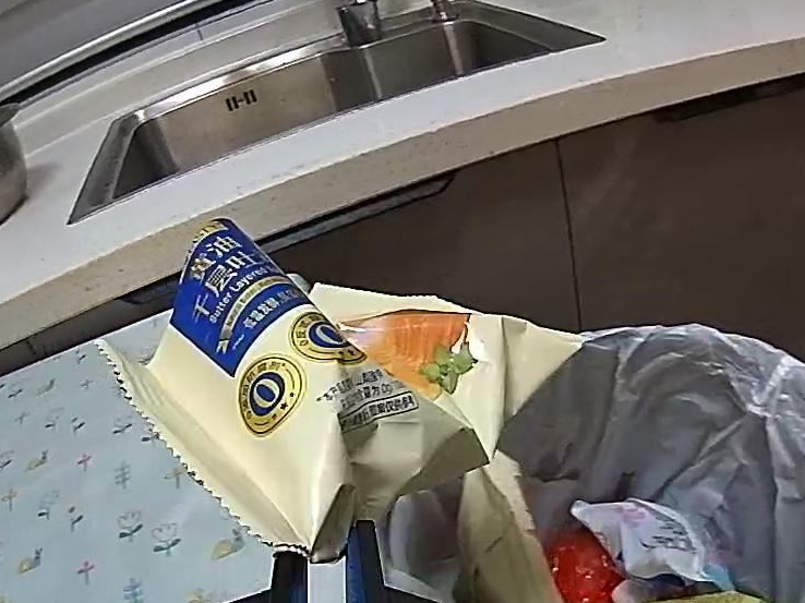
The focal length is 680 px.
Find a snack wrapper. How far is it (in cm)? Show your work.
Pixel: (272, 408)
Opposite edges: (213, 493), (349, 339)
Apparent size = sqrt((349 - 213)^2 + (493 - 339)^2) = 205 px
Real size: about 3.8 cm
Distance = focal length * real size / apparent size = 680 * 3.8 / 205 = 12.6 cm
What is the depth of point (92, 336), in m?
0.564
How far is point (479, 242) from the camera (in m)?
0.589
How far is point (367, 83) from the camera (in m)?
0.906
